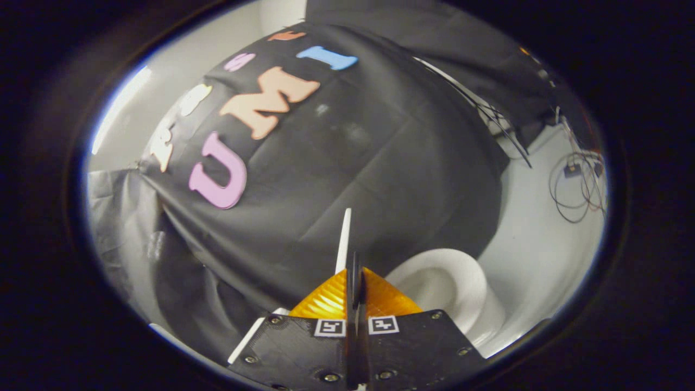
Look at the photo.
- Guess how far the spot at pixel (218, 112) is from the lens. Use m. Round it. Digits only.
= 0.55
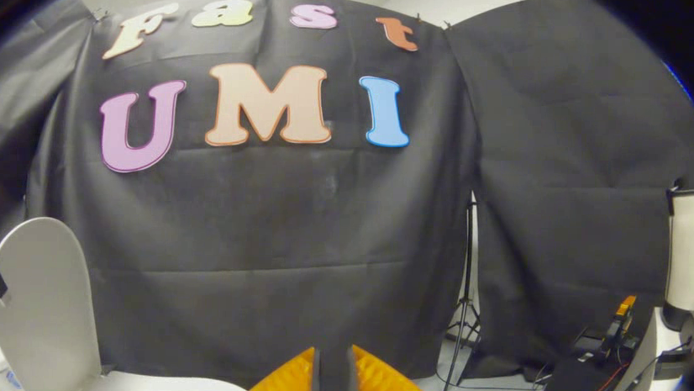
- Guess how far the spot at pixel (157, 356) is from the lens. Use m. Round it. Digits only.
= 0.59
